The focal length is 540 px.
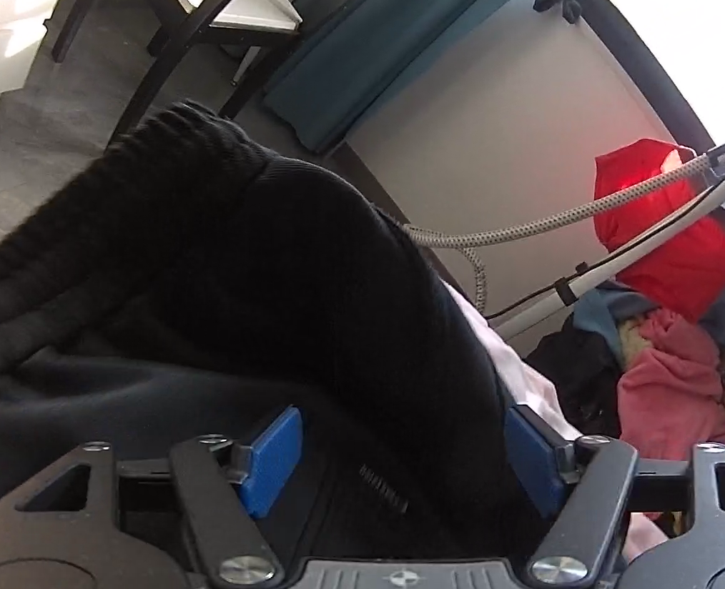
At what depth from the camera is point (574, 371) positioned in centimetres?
117.5

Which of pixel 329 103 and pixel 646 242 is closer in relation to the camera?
pixel 646 242

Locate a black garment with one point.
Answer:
(199, 290)

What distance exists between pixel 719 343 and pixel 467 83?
1.077 meters

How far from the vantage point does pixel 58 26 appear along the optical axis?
1157 mm

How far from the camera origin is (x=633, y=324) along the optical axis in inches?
49.64

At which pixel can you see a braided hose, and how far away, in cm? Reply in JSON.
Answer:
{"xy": [544, 226], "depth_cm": 104.4}

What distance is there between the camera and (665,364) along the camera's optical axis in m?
1.161

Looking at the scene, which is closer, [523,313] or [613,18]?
[523,313]

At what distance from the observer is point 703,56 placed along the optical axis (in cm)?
123.3

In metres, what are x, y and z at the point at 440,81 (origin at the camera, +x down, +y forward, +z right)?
(-0.635, 1.510, 0.224)

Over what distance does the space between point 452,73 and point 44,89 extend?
113.0 centimetres

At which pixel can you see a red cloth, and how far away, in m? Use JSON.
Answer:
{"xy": [681, 264], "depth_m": 1.031}

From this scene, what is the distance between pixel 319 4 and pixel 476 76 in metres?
0.511

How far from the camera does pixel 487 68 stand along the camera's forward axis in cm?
144.0

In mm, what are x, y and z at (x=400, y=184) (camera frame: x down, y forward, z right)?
(-350, 1699, 118)

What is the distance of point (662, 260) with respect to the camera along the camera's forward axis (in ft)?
3.466

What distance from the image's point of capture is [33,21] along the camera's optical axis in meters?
0.756

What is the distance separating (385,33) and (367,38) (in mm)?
57

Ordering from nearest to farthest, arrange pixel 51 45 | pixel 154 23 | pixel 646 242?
pixel 646 242 < pixel 51 45 < pixel 154 23
